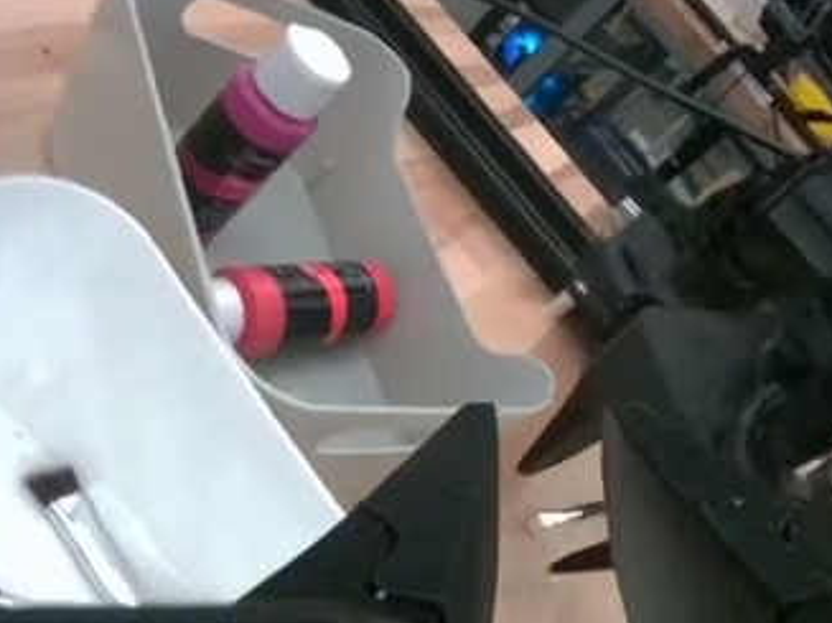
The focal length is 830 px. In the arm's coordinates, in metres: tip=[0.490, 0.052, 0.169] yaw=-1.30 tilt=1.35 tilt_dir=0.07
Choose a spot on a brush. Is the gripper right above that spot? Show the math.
Brush: at (54, 481)
Where the gripper would land: below the image
Offset right in the image ≈ -0.034 m
Offset up in the image ≈ 0.077 m
Image right, in the arm's axes = (cos(yaw), sin(yaw)) = (cos(-1.30), sin(-1.30)) = (0.267, -0.964)
Image up, in the arm's axes = (-sin(yaw), cos(yaw)) = (0.964, 0.267)
Move = offset right × image right + offset up × image up = -0.034 × (0.267, -0.964) + 0.077 × (0.964, 0.267) = (0.065, 0.053) m
Goal = tip + move = (0.490, 0.052) + (0.065, 0.053) = (0.555, 0.105) m
Length of the move = √(0.065² + 0.053²) = 0.084 m
Lined up (within 0.02 m)? 0.084 ≥ 0.02, so no
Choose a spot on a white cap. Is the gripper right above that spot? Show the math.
White cap: at (304, 72)
Where the gripper would land: below the image
Offset right in the image ≈ -0.038 m
Offset up in the image ≈ 0.191 m
Image right, in the arm's axes = (cos(yaw), sin(yaw)) = (cos(-1.30), sin(-1.30)) = (0.267, -0.964)
Image up, in the arm's axes = (-sin(yaw), cos(yaw)) = (0.964, 0.267)
Move = offset right × image right + offset up × image up = -0.038 × (0.267, -0.964) + 0.191 × (0.964, 0.267) = (0.174, 0.088) m
Goal = tip + move = (0.490, 0.052) + (0.174, 0.088) = (0.664, 0.140) m
Length of the move = √(0.174² + 0.088²) = 0.195 m
Lined up (within 0.02 m)? 0.195 ≥ 0.02, so no
